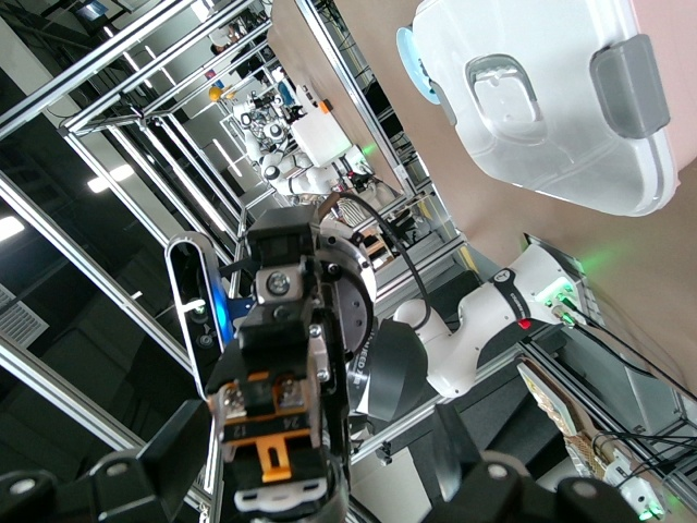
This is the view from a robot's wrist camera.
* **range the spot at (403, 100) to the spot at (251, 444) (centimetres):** 129.2
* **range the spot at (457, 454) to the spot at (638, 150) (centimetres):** 28.6
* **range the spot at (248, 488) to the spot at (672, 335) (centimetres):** 81.4
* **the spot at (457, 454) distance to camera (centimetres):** 11.6
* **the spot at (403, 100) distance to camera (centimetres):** 127.6
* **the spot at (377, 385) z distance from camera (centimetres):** 40.3
